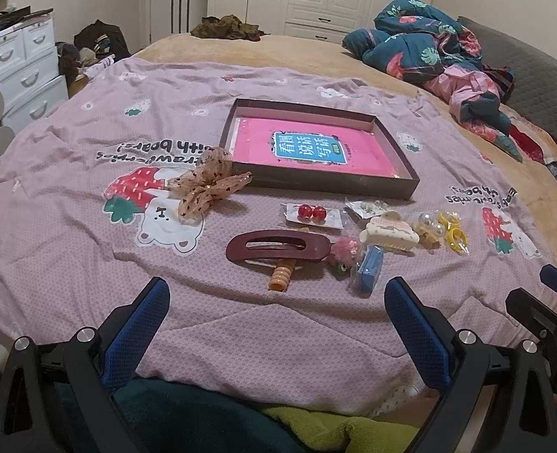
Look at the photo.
Judge whether point 156,315 lies more than 200 millimeters away from the camera. No.
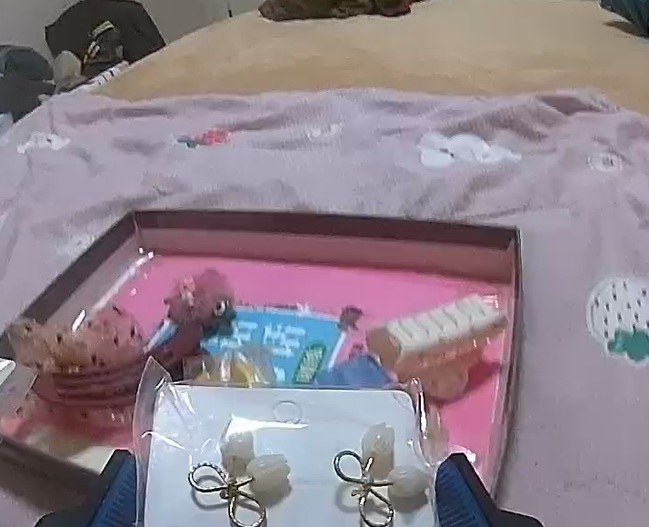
Judge whether point 339,478 lies more than 300 millimeters away from the camera. No.
